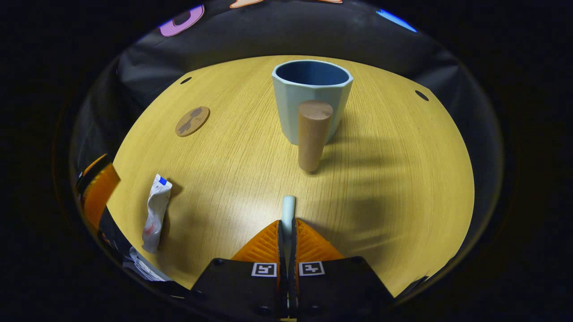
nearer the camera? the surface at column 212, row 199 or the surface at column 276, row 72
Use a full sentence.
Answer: Comparing how far the surface at column 212, row 199 and the surface at column 276, row 72 are from the camera, the nearer is the surface at column 276, row 72.
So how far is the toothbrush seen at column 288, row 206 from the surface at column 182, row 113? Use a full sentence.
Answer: Between the toothbrush seen at column 288, row 206 and the surface at column 182, row 113, the distance is 34.6 cm.
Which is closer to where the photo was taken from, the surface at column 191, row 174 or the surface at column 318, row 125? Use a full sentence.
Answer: For the surface at column 191, row 174 versus the surface at column 318, row 125, closer to the camera is the surface at column 318, row 125.
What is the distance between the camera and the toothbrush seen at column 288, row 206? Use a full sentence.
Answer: The estimated depth of the toothbrush seen at column 288, row 206 from the camera is 14.8 cm.
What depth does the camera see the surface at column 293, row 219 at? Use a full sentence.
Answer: From the viewpoint of this photo, the surface at column 293, row 219 is 13.9 cm away.
